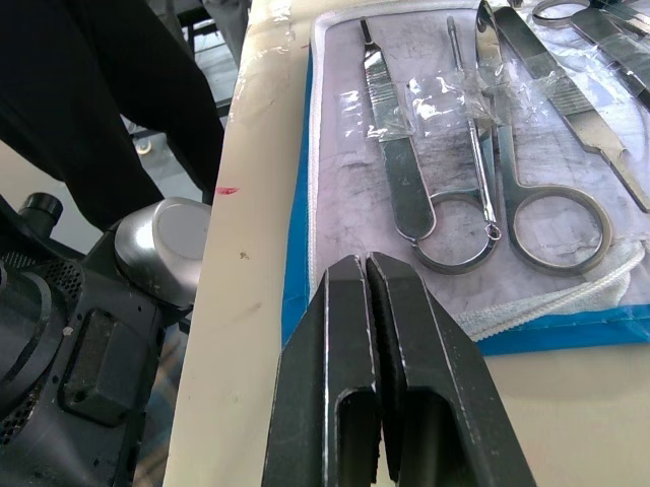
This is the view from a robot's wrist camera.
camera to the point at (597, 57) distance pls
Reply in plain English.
Seen from the camera, the point at (597, 57) lies at a depth of 136 millimetres.
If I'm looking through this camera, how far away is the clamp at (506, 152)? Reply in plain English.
The clamp at (506, 152) appears at a camera distance of 118 millimetres.
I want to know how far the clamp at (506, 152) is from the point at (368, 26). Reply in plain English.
The direct distance between the clamp at (506, 152) and the point at (368, 26) works out to 102 millimetres.
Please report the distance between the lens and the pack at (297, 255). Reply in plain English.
The distance between the camera and the pack at (297, 255) comes out to 116 millimetres.
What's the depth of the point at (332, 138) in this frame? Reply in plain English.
The image puts the point at (332, 138) at a depth of 139 millimetres.
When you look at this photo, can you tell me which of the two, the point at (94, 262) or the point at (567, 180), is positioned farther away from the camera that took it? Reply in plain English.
When the point at (94, 262) and the point at (567, 180) are compared by camera distance, the farther is the point at (94, 262).
